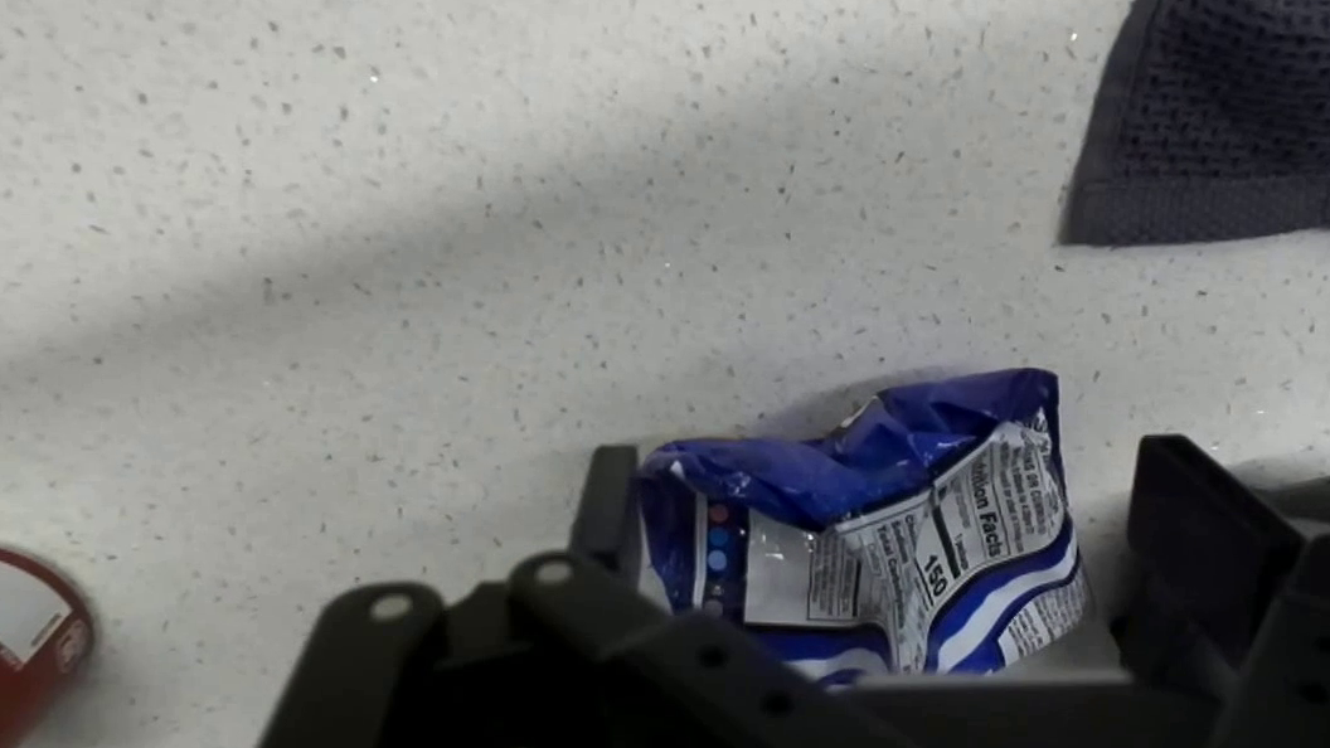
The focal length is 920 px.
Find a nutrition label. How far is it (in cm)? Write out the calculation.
Position in the image: (976, 532)
Opposite edges: (878, 598), (1061, 487)
Apparent size = sqrt((1061 - 878)^2 + (598 - 487)^2) = 214 px
Actual size: about 5.7 cm
Depth = focal length * actual size / apparent size = 920 * 5.7 / 214 = 24.5 cm
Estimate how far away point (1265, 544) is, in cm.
12.6
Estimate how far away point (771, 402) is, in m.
0.27
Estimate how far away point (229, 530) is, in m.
0.28
